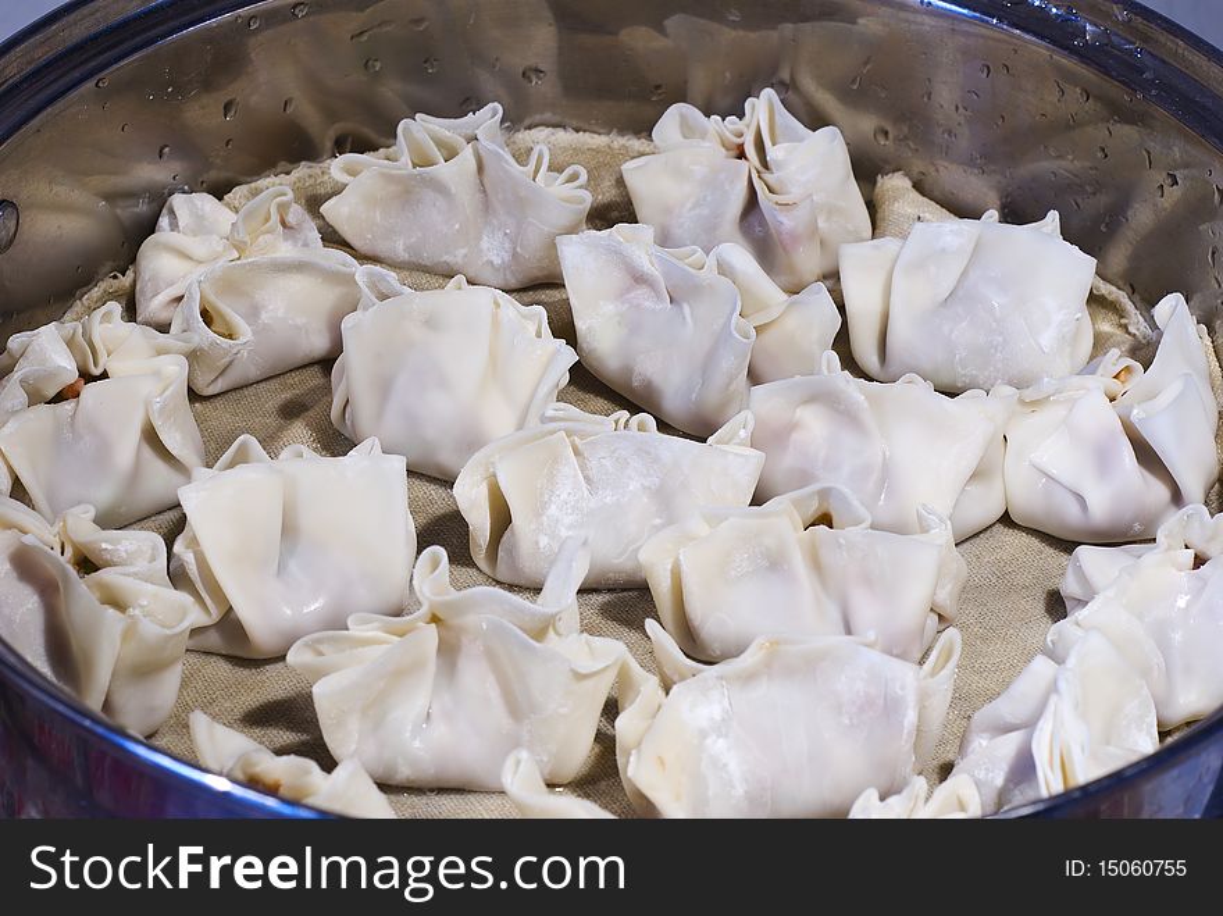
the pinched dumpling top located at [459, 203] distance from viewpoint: 56 cm
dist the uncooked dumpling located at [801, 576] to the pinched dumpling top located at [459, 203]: 13 cm
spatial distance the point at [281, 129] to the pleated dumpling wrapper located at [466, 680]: 17 cm
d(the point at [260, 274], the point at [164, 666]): 11 cm
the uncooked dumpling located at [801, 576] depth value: 47 cm
